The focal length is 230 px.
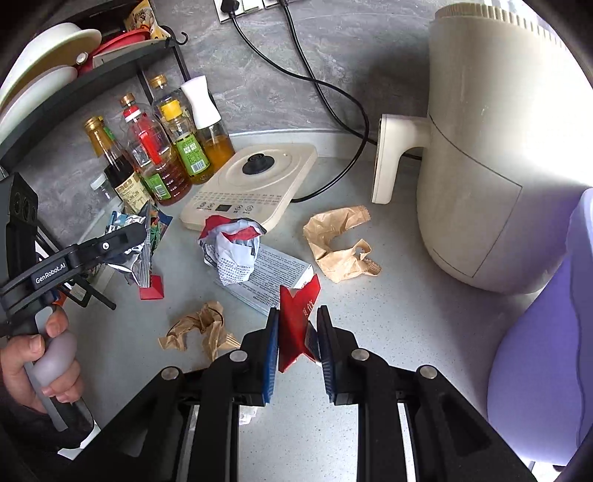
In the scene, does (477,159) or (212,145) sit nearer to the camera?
(477,159)

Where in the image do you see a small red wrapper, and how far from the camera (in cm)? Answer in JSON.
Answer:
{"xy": [297, 323], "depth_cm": 12.1}

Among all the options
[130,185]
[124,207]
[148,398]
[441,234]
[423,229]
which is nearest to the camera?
[148,398]

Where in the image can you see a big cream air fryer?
(500, 148)

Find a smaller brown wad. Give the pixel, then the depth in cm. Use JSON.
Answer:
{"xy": [200, 326], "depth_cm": 20.3}

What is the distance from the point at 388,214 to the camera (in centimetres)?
27.9

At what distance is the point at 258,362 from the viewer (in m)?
0.076

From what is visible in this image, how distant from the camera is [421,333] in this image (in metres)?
0.181

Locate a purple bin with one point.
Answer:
(537,352)

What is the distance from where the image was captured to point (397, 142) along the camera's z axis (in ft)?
0.621

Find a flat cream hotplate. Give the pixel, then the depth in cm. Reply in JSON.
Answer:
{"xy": [256, 182], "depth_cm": 33.2}

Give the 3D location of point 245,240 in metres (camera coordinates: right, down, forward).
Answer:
(-0.047, -0.013, 0.204)

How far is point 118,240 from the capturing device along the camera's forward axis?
0.134 m

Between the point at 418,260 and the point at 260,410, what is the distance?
22.3 cm

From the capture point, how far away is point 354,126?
0.337 m

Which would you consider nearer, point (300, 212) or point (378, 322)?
point (378, 322)

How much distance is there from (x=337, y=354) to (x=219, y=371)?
0.144ft

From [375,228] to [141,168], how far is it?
422mm

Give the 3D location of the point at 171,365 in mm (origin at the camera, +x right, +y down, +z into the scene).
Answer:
(-140, 124, 205)

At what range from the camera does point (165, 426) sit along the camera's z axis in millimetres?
40

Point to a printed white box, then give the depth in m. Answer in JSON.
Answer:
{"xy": [271, 278], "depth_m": 0.225}

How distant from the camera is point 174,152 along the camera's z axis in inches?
14.40

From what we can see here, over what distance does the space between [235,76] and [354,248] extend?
0.388m
